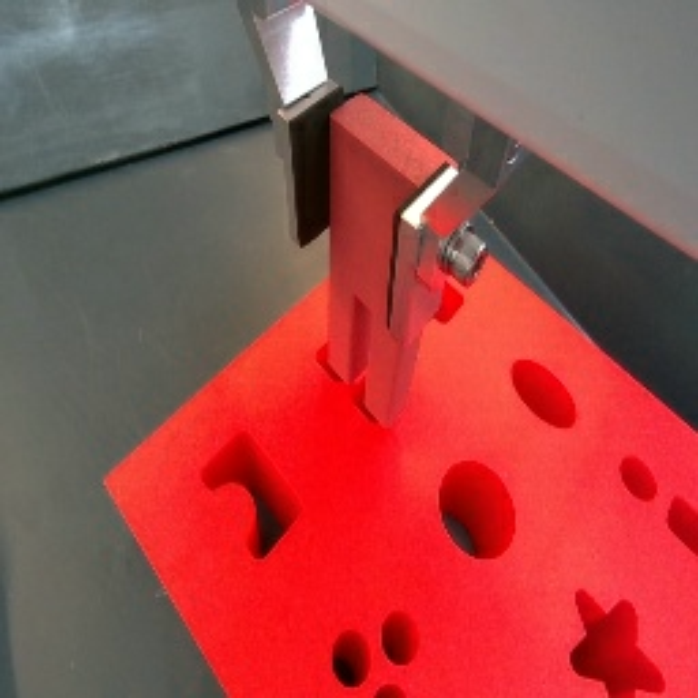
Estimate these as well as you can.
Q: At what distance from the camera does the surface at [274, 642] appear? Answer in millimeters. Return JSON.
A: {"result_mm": 160}
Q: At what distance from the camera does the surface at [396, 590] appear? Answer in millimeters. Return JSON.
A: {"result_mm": 174}
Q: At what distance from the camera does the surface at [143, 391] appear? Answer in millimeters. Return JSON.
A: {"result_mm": 260}
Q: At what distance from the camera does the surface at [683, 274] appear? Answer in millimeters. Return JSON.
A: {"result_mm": 268}
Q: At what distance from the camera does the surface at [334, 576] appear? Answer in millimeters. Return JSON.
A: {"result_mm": 174}
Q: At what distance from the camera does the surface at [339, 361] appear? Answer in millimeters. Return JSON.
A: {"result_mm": 201}
